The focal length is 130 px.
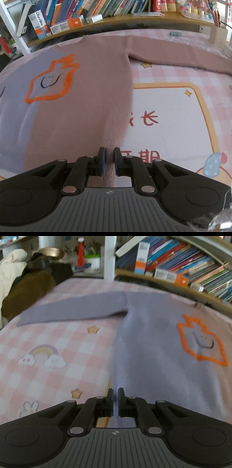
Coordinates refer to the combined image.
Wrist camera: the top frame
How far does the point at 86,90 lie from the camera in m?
0.24

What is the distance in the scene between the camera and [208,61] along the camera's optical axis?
9.86 inches

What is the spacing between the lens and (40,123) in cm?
20.1

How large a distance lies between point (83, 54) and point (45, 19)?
38.8 centimetres

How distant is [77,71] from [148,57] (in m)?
0.17

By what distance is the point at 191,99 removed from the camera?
0.20 meters

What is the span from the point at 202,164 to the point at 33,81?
41.6 centimetres

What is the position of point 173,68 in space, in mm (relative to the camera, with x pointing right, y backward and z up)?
(125, -256, 103)

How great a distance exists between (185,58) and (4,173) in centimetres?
45.6

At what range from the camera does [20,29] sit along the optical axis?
0.39m

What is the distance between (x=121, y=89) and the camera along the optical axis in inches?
9.05

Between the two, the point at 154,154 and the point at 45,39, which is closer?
the point at 154,154

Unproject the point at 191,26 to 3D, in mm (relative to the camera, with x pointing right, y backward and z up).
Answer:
(454, -562, 528)

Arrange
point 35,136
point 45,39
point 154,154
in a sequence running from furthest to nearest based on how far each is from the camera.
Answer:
point 45,39 → point 35,136 → point 154,154

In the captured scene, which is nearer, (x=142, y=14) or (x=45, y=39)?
(x=142, y=14)

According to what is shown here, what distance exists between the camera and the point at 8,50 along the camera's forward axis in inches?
19.50

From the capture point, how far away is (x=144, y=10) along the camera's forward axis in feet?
1.39
